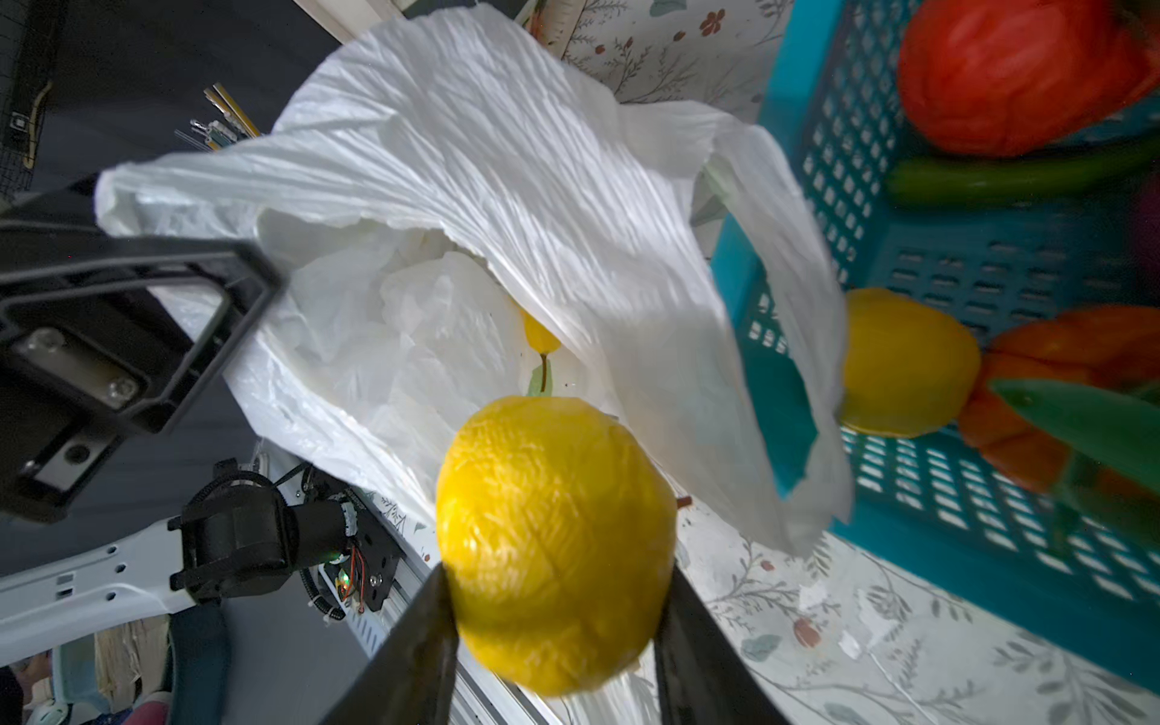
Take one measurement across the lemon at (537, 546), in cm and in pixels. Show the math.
Real size ≈ 4.5 cm
Edges: (439, 546), (674, 546)
Apparent size = 674 − 439 = 235 px
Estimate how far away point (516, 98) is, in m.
0.107
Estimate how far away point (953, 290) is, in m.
0.191
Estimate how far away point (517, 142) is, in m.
0.106
